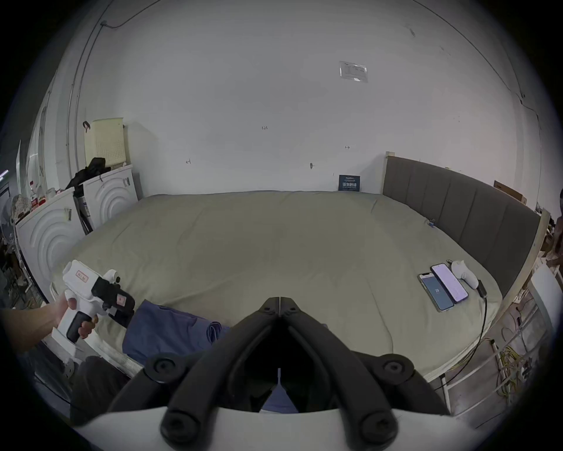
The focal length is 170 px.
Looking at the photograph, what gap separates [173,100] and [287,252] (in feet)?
4.781

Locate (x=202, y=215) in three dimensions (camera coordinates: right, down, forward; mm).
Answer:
(-390, -49, 761)

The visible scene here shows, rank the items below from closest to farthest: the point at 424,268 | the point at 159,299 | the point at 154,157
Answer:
the point at 159,299, the point at 424,268, the point at 154,157

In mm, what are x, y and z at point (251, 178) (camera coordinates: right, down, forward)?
(-223, -358, 1202)

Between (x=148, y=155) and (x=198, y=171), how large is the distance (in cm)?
56.6

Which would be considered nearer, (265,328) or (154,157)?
(265,328)

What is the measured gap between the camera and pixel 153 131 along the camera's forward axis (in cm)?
100.2

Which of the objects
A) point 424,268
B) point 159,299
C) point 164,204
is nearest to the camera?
point 159,299

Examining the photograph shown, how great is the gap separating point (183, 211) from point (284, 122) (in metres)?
0.877

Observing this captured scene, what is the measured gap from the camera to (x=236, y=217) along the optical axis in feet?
2.403

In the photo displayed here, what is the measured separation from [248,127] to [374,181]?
1.051 metres

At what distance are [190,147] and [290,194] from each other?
874 millimetres

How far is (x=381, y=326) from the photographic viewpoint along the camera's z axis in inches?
10.42

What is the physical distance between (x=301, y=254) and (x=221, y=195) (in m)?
0.811

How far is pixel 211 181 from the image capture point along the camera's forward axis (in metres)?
1.213

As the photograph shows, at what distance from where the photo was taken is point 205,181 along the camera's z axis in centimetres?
121.2

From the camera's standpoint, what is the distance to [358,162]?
1126 mm

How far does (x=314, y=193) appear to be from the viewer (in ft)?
3.579

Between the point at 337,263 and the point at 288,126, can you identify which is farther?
the point at 288,126

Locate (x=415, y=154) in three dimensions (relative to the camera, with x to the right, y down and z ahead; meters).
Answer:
(1.162, -0.622, 1.047)

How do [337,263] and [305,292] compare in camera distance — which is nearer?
[305,292]

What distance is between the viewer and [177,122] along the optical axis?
3.243 ft

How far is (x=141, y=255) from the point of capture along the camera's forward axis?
451mm
